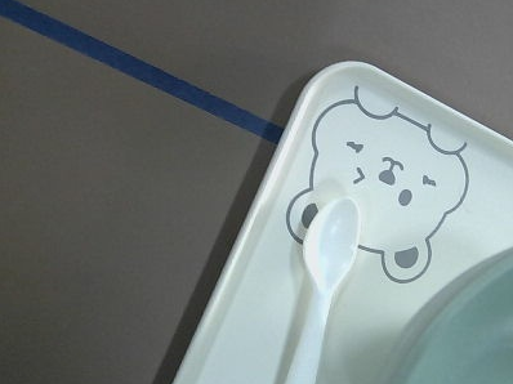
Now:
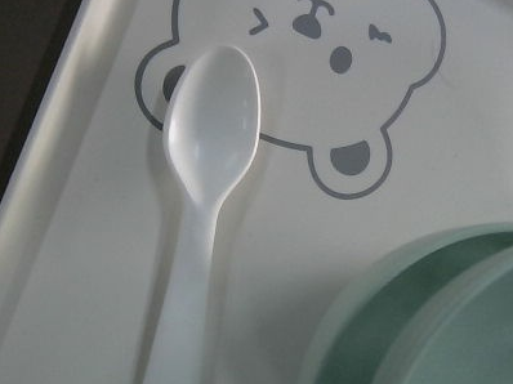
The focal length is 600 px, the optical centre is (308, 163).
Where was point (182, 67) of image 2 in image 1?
[314, 205]
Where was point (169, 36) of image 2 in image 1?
[307, 186]
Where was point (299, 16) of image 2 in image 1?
[383, 171]
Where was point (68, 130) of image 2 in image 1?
[249, 245]
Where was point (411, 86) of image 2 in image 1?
[445, 213]
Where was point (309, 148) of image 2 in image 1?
[383, 252]
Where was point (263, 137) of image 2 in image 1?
[358, 246]
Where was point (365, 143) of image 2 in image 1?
[415, 248]
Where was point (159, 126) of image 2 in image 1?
[299, 241]
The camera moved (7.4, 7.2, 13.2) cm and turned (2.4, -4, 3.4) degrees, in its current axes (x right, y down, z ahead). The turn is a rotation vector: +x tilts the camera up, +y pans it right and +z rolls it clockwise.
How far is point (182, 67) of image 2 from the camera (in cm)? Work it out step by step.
In image 1: (314, 205)
Lens distortion: small
With the camera's turn undone = (314, 205) rotated by (-2.4, 4, -3.4) degrees = (359, 229)
Shift in x = 359 - 182 = 177 px
Pixels from centre = 359 - 308 = 51 px
Depth = (focal length · move right - pixels from centre · move ahead) / shift = (600 · 7.4 - 51 · 13.2) / 177 = (4440 - 673.2) / 177 = 3766.8 / 177 = 21.3 cm
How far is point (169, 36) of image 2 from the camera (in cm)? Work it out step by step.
In image 1: (307, 186)
Lens distortion: small
With the camera's turn undone = (307, 186) rotated by (-2.4, 4, -3.4) degrees = (351, 210)
Shift in x = 351 - 169 = 182 px
Pixels from centre = 351 - 308 = 43 px
Depth = (focal length · move right - pixels from centre · move ahead) / shift = (600 · 7.4 - 43 · 13.2) / 182 = (4440 - 567.6) / 182 = 3872.4 / 182 = 21.3 cm
